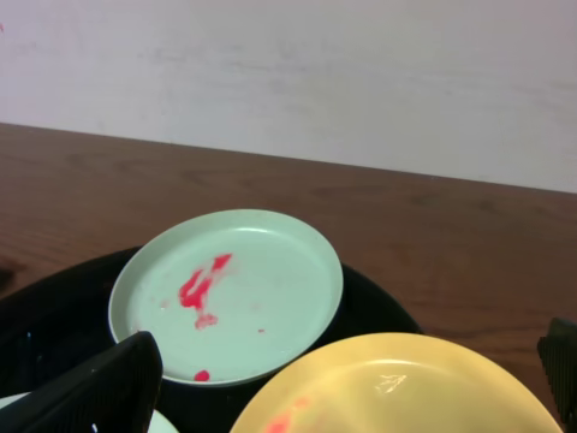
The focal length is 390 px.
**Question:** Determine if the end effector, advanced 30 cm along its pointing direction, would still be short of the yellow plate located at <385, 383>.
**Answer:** no

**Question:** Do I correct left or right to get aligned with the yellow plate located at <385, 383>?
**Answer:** right

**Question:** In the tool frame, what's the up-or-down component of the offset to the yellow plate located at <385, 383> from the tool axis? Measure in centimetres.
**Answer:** 14.1 down

